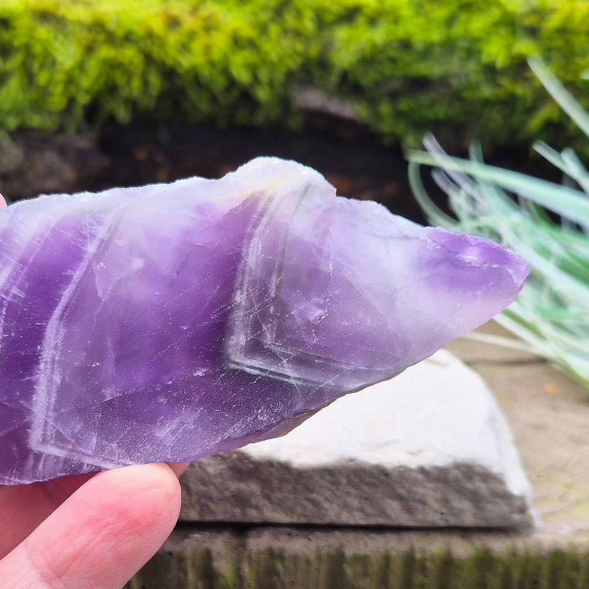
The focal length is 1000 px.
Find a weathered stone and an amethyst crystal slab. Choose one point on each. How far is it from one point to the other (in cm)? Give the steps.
Weathered stone: pixel (377, 462), depth ≈ 23.3 cm
Amethyst crystal slab: pixel (181, 315), depth ≈ 19.4 cm
Gap across the image ≈ 5.7 cm
Depth gap = 23.3 - 19.4 = 3.9 cm
Straight-line distance = √(gap across the image² + depth gap²) = √(5.7² + 3.9²) = 6.9 cm
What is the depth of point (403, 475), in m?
0.233
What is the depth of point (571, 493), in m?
0.246
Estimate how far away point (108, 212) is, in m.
0.194
